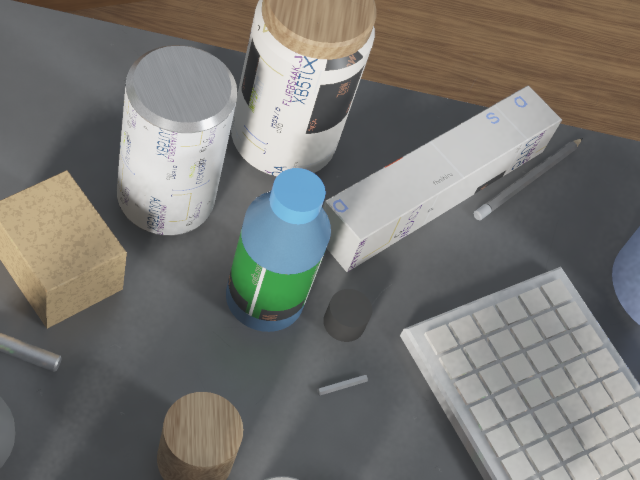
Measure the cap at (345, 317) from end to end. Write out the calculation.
Real size ≈ 3.4 cm
Opposite edges: (335, 338), (359, 291)
Apparent size = √((359 − 335)² + (338 − 291)²) = 53 px
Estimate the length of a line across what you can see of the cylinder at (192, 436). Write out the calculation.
Real size ≈ 4.5 cm
Opposite edges: (161, 436), (242, 436)
Apparent size = 242 − 161 = 81 px
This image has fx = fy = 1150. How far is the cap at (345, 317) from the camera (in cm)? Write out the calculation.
Distance = focal length × real size ÷ apparent size = 1150 × 3.4 ÷ 53 = 73.8 cm
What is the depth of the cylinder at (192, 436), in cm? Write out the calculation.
Distance = focal length × real size ÷ apparent size = 1150 × 4.5 ÷ 81 = 63.9 cm
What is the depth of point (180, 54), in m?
0.689
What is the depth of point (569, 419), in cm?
73.0
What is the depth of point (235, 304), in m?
0.731
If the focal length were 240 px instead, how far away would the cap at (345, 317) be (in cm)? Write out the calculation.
Distance = focal length × real size ÷ apparent size = 240 × 3.4 ÷ 53 = 15.4 cm
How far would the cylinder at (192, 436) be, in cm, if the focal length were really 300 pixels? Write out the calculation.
Distance = focal length × real size ÷ apparent size = 300 × 4.5 ÷ 81 = 16.7 cm
